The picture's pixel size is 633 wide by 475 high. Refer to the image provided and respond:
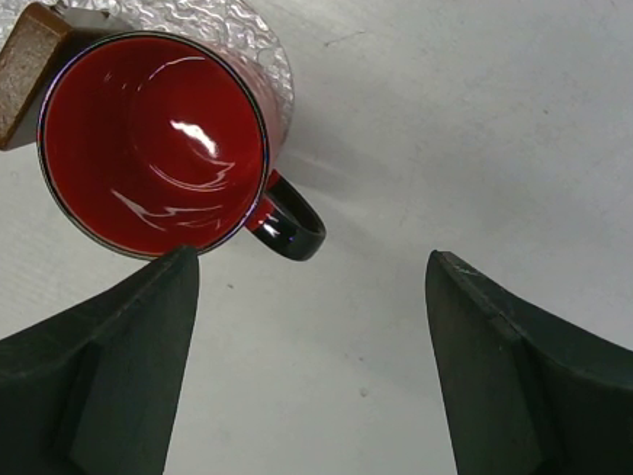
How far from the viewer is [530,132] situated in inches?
11.61

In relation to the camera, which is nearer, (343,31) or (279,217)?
(279,217)

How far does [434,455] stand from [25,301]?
26.1 cm

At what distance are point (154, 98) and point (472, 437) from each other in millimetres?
229

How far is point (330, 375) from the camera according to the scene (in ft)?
1.13

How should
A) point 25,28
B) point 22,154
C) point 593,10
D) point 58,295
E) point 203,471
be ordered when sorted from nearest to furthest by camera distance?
1. point 25,28
2. point 593,10
3. point 22,154
4. point 58,295
5. point 203,471

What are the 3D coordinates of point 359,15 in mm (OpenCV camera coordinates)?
(22, -112, 279)

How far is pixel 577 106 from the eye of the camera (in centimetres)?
29.0

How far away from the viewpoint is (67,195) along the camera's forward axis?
22.4 cm

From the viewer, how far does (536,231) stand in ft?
1.02

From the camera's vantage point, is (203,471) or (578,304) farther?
(203,471)

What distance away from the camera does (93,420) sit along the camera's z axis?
0.09 meters

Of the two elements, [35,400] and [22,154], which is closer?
[35,400]

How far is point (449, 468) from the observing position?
362mm

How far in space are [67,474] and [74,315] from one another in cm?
2.8

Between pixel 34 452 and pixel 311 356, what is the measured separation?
27.7 centimetres

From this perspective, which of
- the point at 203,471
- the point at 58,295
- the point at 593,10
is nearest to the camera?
the point at 593,10

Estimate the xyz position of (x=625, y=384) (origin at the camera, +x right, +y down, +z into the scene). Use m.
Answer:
(0.034, 0.016, 0.064)

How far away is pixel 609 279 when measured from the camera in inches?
12.57

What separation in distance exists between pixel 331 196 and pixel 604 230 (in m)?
0.15

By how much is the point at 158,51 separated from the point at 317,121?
0.307ft

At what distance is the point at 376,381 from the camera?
0.34 meters

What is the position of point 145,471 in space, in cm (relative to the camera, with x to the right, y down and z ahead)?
(-3.2, 4.4, 11.2)
